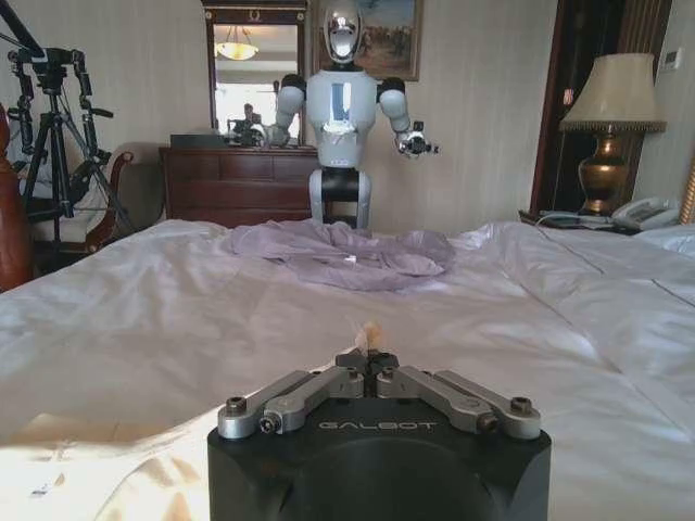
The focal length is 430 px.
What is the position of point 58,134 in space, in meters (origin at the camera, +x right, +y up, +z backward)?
(-1.157, 0.526, -1.712)

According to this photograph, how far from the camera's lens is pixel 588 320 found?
0.683 meters

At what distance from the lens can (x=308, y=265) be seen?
0.960 m

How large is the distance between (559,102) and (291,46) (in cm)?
198.2

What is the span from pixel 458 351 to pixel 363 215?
1.450 meters

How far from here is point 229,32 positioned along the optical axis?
9.926 ft

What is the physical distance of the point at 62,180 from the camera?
1.776m

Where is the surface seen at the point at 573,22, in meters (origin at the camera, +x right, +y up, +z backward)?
(1.592, 1.665, -2.909)

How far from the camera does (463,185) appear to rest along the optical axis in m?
3.350

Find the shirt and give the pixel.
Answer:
(109, 478)

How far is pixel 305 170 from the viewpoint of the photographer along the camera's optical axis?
288.3 centimetres

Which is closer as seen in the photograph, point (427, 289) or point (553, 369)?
point (553, 369)

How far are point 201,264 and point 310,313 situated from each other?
0.416 m

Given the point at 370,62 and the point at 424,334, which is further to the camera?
the point at 370,62

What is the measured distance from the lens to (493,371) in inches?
21.60

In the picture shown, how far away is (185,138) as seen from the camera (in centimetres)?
278.5

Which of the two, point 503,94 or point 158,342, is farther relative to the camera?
point 503,94

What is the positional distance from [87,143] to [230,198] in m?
1.240
